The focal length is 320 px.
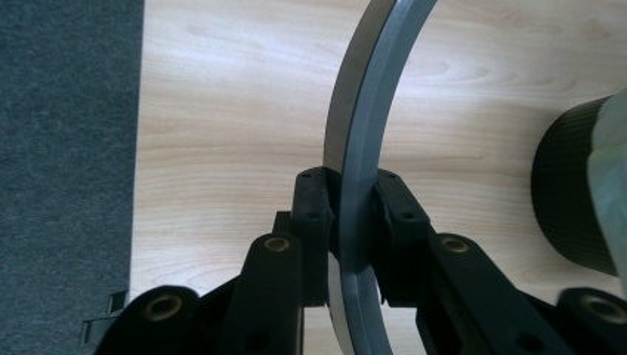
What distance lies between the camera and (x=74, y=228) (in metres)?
0.828

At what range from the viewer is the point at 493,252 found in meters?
0.349

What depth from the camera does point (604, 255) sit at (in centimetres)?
31.0

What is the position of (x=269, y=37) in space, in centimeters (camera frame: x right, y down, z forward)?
(-4.2, -13.2, 30.0)

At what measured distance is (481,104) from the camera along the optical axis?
346 millimetres

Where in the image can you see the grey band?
[363, 148]

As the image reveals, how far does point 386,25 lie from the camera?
81 mm

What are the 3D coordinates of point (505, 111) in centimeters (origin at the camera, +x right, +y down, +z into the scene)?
(21.0, -7.4, 35.2)

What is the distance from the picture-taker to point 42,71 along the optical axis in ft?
2.637

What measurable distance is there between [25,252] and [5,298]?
0.120 meters

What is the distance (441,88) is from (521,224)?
17.7 centimetres

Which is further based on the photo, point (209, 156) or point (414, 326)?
point (414, 326)

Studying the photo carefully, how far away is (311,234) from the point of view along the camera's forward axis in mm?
77

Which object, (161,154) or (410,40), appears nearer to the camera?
(410,40)

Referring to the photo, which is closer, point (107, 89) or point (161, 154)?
point (161, 154)

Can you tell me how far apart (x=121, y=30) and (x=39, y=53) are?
20.4 cm

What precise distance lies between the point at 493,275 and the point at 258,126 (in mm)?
261

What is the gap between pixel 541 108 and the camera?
1.185ft
